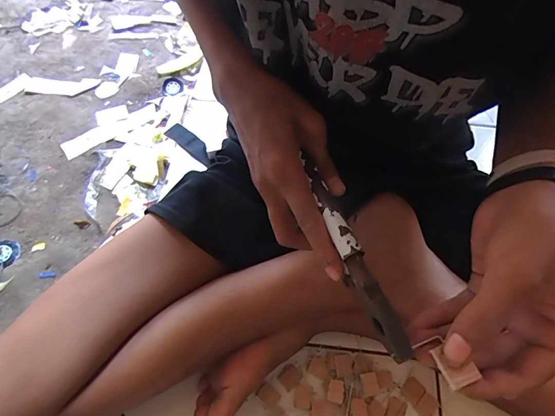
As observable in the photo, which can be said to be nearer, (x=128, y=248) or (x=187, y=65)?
(x=128, y=248)

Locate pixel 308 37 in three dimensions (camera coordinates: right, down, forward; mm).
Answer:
(22, -123, 270)

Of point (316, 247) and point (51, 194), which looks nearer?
point (316, 247)

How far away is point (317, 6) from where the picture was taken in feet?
0.788

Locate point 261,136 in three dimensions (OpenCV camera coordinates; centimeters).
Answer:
(-1.2, -5.7, 29.7)

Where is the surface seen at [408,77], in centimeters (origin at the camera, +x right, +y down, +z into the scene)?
(9.5, -9.5, 27.2)

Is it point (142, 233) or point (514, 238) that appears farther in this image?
point (142, 233)

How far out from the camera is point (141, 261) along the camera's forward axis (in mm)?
392

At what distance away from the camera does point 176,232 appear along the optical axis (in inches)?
16.06

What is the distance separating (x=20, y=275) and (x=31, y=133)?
305mm

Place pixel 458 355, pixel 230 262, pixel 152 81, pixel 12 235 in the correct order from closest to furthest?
1. pixel 458 355
2. pixel 230 262
3. pixel 12 235
4. pixel 152 81

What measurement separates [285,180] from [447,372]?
6.54 inches

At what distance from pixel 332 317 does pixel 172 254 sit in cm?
19.1

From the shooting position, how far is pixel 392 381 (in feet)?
1.457

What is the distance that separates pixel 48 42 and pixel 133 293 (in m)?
0.773

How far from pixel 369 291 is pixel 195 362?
0.222m

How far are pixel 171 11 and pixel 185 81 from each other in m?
0.259

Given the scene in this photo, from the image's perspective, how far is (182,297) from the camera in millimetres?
405

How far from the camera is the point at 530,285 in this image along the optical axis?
0.216 metres

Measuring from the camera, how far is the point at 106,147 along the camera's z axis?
0.725m

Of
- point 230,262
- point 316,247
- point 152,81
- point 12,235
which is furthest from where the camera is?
point 152,81

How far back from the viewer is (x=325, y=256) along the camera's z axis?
27.3 centimetres

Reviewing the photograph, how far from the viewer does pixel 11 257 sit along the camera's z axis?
618 millimetres
